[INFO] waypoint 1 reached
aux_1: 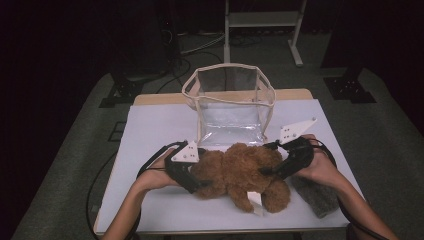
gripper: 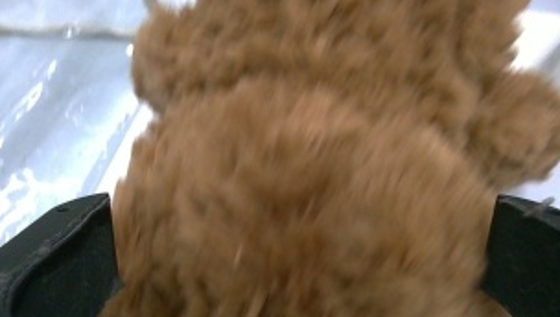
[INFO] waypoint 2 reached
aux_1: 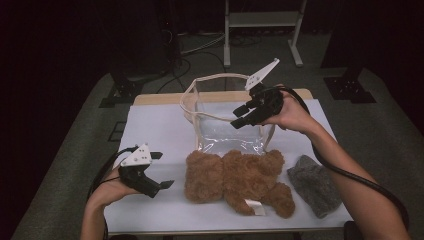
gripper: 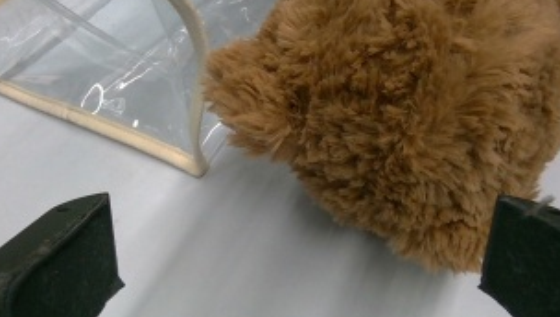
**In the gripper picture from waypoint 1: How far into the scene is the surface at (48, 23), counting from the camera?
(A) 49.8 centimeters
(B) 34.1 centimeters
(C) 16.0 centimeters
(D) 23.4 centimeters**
B

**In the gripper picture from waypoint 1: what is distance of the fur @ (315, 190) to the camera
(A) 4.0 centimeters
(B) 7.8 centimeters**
B

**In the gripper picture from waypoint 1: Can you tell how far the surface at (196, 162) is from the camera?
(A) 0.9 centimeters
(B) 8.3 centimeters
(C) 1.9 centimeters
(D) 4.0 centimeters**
B

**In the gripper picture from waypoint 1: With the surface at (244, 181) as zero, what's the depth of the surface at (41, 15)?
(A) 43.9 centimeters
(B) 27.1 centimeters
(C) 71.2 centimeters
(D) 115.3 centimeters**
B

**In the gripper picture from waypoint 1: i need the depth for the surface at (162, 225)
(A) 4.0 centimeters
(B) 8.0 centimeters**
B

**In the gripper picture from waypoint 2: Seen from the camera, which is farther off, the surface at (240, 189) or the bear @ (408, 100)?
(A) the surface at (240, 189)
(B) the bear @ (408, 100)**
A

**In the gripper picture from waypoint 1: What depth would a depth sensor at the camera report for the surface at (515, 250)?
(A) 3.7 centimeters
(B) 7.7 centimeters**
B

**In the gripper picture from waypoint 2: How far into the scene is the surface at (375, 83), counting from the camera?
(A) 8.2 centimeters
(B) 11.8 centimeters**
B

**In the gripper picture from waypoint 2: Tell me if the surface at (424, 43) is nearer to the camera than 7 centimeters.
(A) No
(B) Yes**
A

